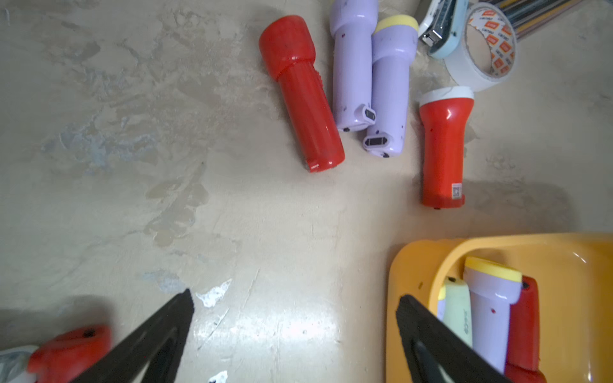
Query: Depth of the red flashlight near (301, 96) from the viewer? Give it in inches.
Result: 7.3
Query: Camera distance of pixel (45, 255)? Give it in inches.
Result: 6.4
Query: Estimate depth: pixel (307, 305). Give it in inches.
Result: 8.2
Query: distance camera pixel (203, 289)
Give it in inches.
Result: 7.4
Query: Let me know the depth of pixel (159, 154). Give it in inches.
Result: 7.2
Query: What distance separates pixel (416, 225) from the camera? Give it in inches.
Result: 9.6
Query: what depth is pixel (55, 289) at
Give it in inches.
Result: 6.4
